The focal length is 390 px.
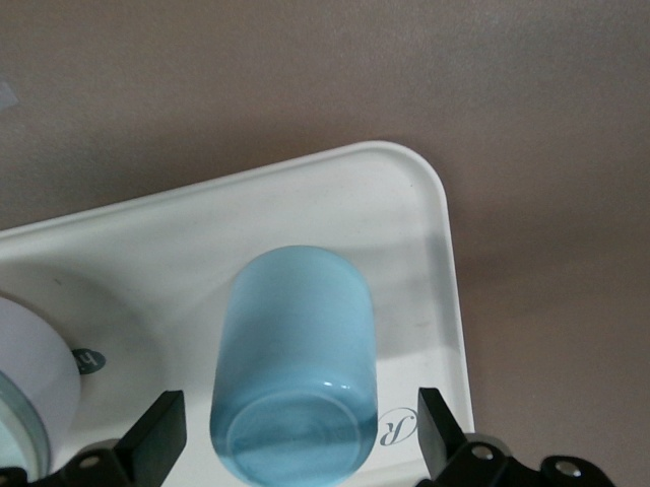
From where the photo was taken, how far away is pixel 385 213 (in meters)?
0.190

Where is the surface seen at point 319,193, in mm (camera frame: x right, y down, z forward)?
(-4, -26, 185)

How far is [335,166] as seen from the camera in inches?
7.14

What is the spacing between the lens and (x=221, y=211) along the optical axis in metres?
0.185

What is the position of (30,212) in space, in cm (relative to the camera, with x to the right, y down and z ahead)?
(-13.7, -1.6, 18.0)

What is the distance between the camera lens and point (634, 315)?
8.78 inches

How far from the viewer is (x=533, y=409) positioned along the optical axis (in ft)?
0.796

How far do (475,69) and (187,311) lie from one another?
17.9 centimetres

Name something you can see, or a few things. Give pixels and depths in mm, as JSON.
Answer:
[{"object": "blue cup", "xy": [295, 365], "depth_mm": 122}]

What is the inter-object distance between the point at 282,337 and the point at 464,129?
0.125 meters

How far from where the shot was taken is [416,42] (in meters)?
0.167

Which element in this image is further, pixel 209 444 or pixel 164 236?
pixel 209 444

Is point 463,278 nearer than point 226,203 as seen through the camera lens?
No

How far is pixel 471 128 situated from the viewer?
181 millimetres

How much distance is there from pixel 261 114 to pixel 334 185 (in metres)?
0.045

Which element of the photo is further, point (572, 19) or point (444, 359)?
point (444, 359)

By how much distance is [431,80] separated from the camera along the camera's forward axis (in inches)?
6.79

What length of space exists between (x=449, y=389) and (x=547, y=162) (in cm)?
13.6
